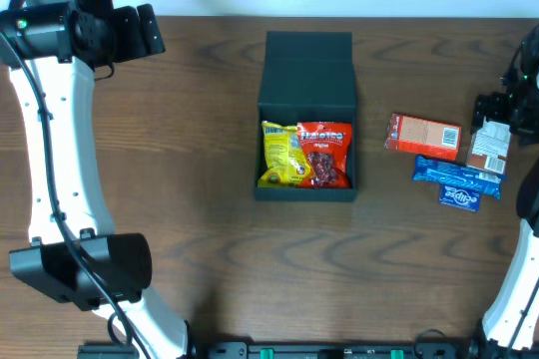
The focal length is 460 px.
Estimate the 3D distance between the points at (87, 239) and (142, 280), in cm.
9.4
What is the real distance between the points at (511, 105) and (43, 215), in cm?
73.5
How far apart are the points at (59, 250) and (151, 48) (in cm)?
30.5
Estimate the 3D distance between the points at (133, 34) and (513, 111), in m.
0.636
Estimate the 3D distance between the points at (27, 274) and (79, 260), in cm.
6.1
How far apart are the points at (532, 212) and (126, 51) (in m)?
0.581
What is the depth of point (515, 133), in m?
0.855
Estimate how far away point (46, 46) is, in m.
0.438
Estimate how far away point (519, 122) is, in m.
0.833
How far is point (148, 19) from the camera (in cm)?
63.6
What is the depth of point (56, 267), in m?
0.476
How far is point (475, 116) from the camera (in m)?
0.876
